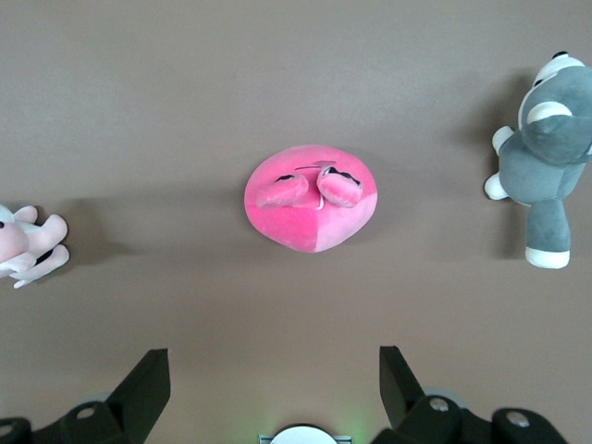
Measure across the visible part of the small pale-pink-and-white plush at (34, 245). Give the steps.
Physical span ≈ 12.6 cm
Edge pixels: (34, 206), (34, 280)
Span in the image = 280 - 206 = 74 px
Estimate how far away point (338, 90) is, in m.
0.55
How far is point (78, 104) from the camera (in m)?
0.57
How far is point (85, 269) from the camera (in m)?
0.64
